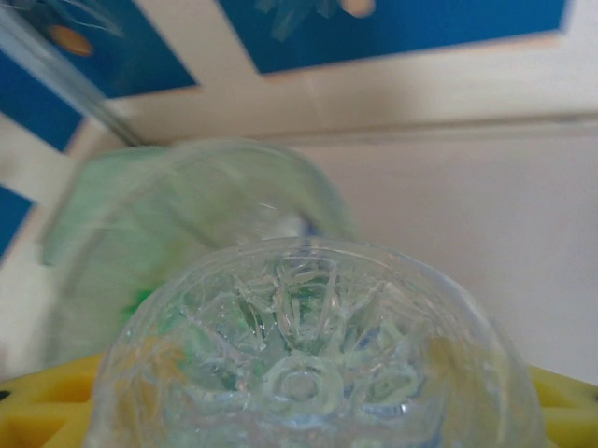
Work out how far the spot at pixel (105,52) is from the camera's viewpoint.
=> Approximately 64.3cm.
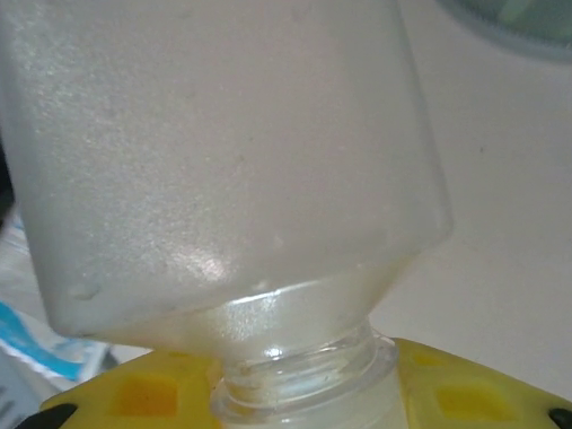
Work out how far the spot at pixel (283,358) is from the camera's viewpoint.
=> Approximately 6.7cm.
